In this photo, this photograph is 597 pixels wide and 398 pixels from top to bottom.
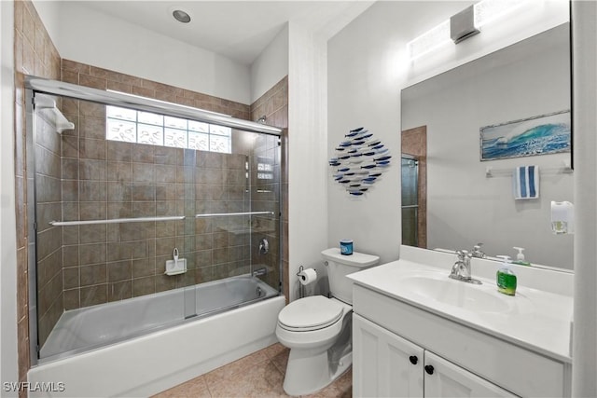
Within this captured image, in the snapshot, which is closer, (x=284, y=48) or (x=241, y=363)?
(x=241, y=363)

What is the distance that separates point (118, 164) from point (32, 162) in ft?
2.40

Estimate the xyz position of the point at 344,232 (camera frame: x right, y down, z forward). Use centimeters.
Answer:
(40, 29, 201)

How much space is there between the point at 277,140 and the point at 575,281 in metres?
1.95

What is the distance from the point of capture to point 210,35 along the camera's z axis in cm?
218

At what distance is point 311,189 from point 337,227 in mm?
416

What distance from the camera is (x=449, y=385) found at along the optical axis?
864 millimetres

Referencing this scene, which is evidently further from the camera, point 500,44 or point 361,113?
point 361,113

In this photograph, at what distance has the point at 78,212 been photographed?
1.74 meters

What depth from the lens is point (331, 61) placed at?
2.10 meters

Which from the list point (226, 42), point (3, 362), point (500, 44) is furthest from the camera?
point (226, 42)

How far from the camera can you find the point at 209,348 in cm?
164

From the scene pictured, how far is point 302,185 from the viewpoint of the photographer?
2.06 meters

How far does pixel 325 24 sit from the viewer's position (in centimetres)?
201

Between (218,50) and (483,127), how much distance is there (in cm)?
245

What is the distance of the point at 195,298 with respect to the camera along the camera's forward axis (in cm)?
182

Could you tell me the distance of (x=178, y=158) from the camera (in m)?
1.96

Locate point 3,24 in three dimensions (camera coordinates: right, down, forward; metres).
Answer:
(-1.26, -0.74, 0.99)

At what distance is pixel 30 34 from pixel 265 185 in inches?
64.4

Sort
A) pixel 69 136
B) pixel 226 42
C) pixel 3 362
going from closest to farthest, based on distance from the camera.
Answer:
pixel 3 362, pixel 69 136, pixel 226 42

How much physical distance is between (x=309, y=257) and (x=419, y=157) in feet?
3.94

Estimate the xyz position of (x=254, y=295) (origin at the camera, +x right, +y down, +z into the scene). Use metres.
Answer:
(-0.39, 0.85, 2.04)

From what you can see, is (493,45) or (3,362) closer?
(3,362)
